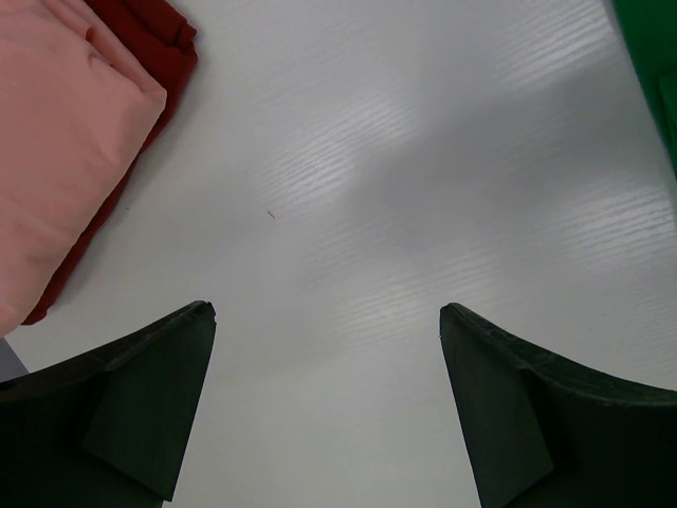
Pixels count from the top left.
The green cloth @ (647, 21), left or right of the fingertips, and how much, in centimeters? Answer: right by 15.5
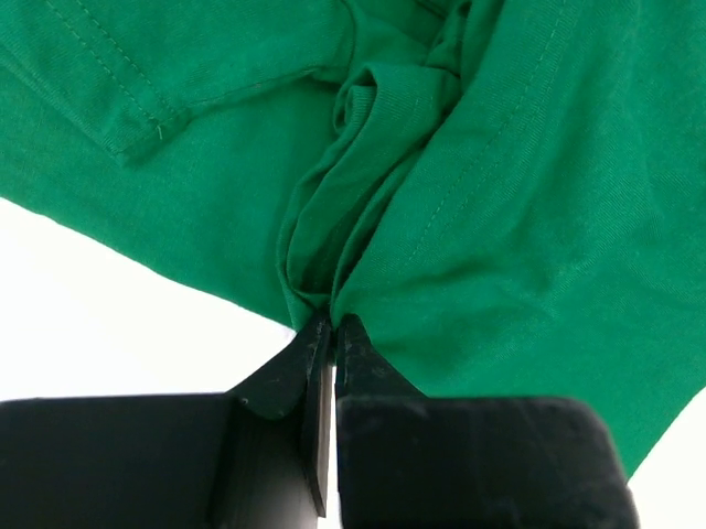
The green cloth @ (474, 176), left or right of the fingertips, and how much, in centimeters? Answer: right by 3.9
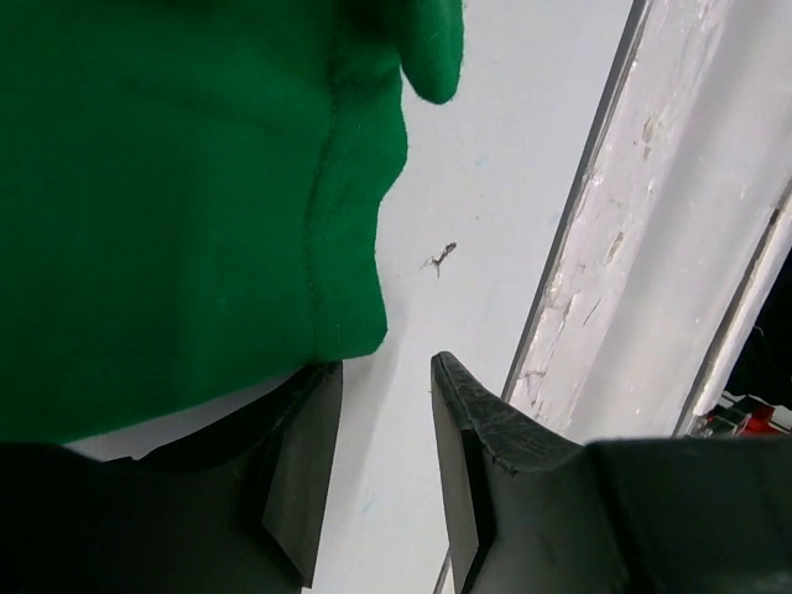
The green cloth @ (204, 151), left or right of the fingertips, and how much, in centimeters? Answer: left by 3.4
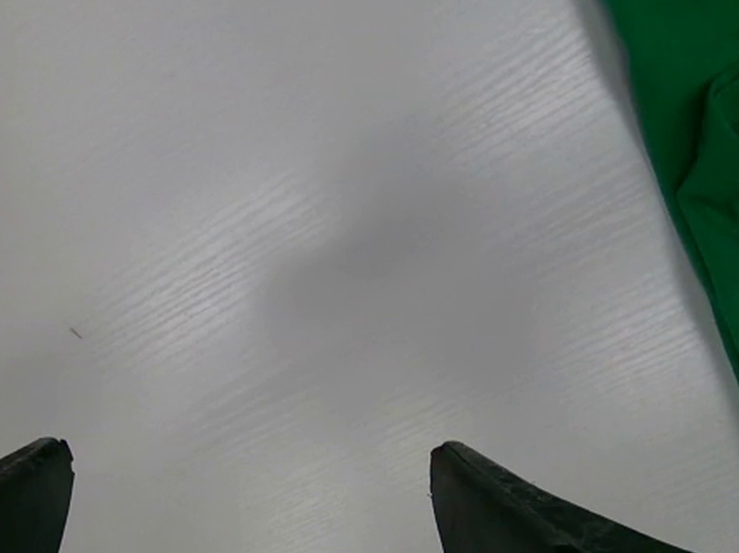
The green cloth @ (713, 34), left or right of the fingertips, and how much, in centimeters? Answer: right by 16.8
